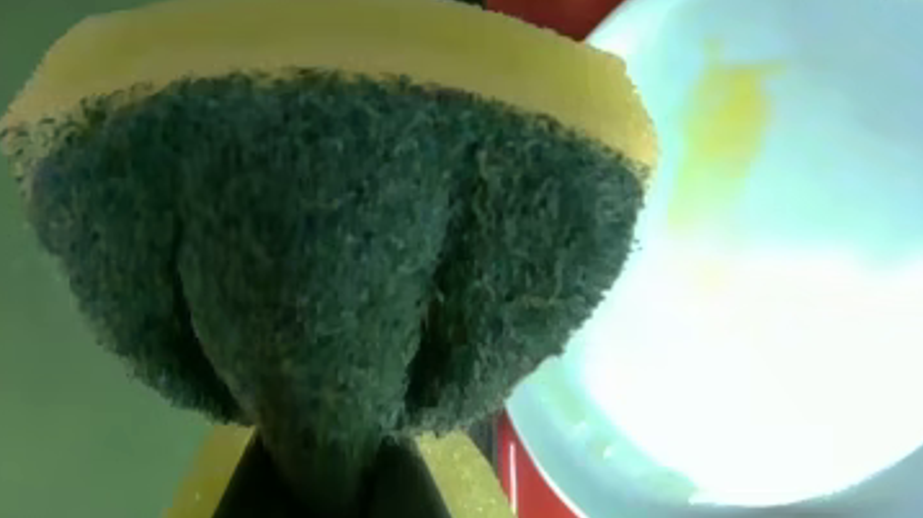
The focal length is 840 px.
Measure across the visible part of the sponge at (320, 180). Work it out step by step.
Real size ≈ 4.7 cm
Endpoints: (157, 391), (457, 4)
Size in pixels = √((457 − 157)² + (391 − 4)²) = 490 px
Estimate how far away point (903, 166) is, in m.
0.234
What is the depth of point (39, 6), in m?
0.219
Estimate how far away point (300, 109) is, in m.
0.067
